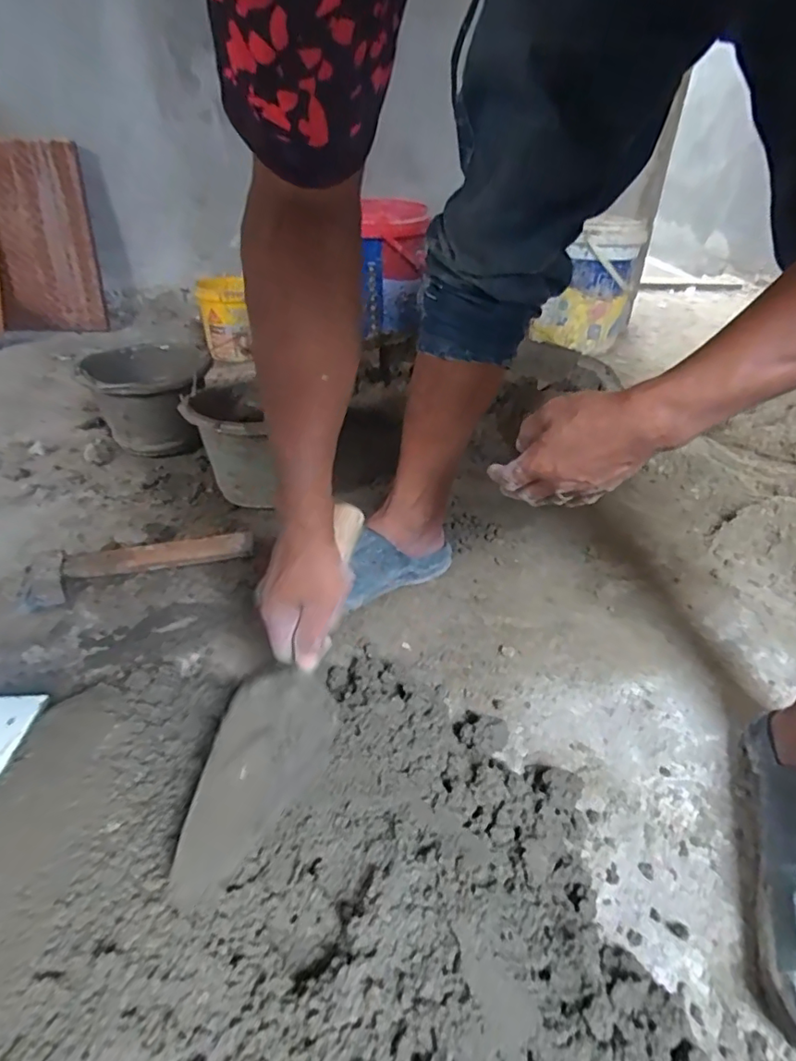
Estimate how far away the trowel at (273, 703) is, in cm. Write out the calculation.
Edges: (363, 514), (194, 908)
Real span ≈ 34.6 cm
Apparent span = √((363 − 194)² + (908 − 514)²) = 429 px
Focal length ≈ 530 px
Distance from the camera = focal length × real span ÷ apparent span = 530 × 34.6 ÷ 429 = 42.7 cm
